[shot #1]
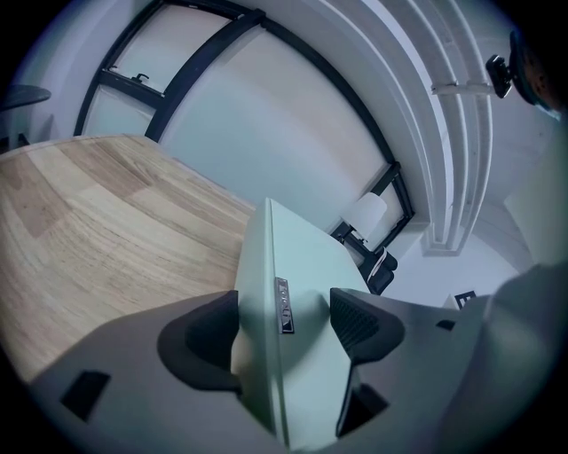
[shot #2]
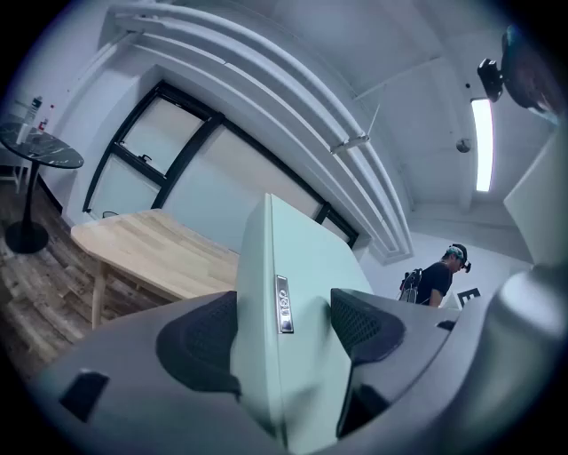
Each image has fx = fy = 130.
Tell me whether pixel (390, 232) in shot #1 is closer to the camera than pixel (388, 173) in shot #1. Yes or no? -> no
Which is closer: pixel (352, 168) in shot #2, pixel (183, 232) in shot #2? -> pixel (183, 232) in shot #2
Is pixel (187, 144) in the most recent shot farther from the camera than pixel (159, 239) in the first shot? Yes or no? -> yes
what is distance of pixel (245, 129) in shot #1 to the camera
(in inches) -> about 27.2 inches
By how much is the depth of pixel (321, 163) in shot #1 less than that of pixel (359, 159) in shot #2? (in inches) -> 5.9 inches
